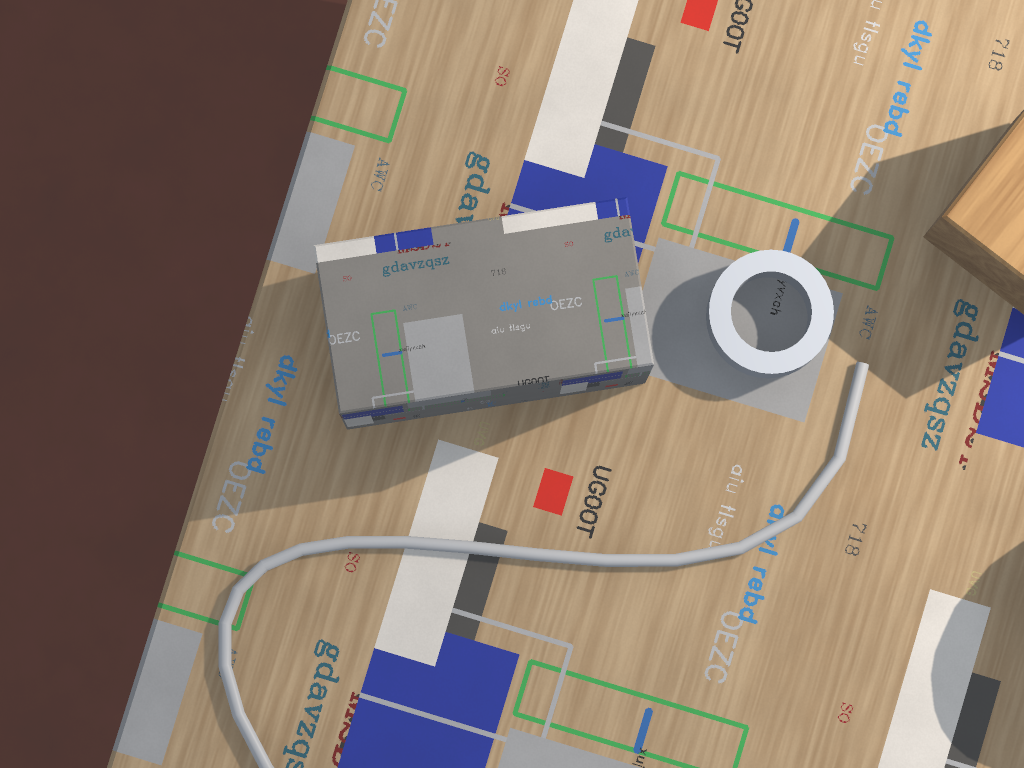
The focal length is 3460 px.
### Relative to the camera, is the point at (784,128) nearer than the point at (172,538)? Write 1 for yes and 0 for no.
1

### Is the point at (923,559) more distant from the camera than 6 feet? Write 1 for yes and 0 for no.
0

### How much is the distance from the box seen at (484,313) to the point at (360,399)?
Roughly 0.2 feet

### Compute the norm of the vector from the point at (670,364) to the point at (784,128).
Roughly 0.3 feet

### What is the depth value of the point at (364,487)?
Roughly 4.5 feet

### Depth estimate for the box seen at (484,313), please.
Roughly 4.3 feet

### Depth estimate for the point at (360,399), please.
Roughly 4.3 feet

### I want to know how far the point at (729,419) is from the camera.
Roughly 4.5 feet

